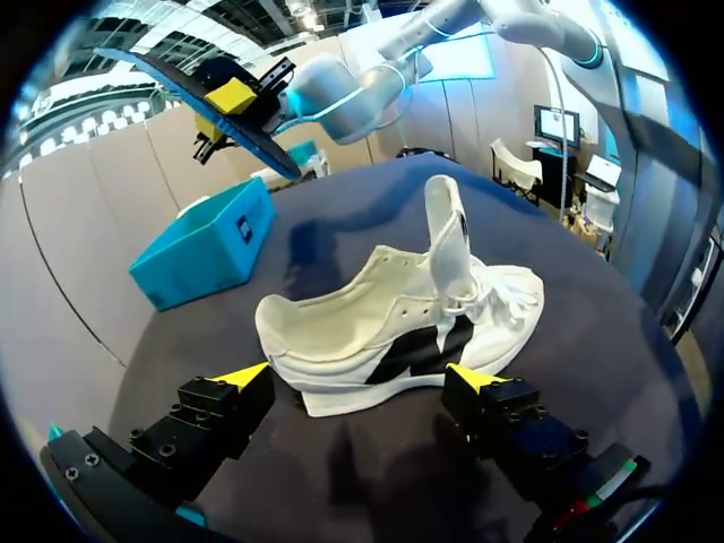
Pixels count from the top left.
> What is the distance between the camera and pixel (x=301, y=457)?
It's 17.6 cm away.
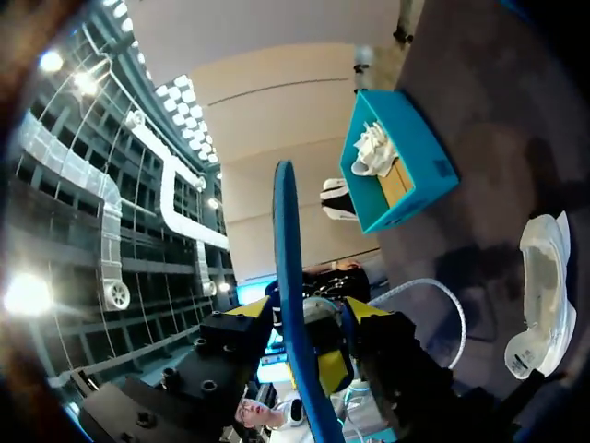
> What is the distance between the camera and pixel (x=242, y=122)?
It's 185.7 cm away.
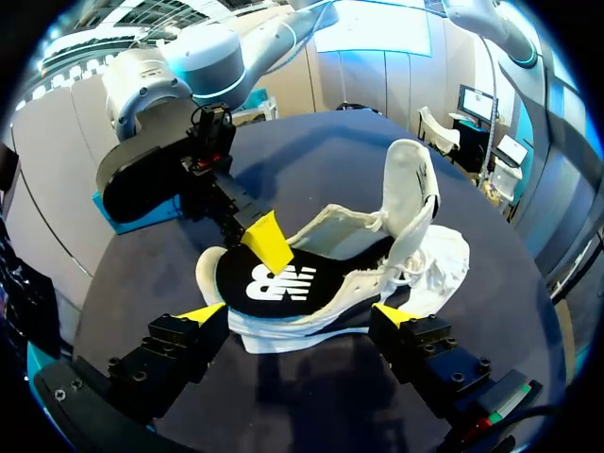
> What is the distance between the camera and pixel (x=302, y=338)?
It's 16.8 cm away.
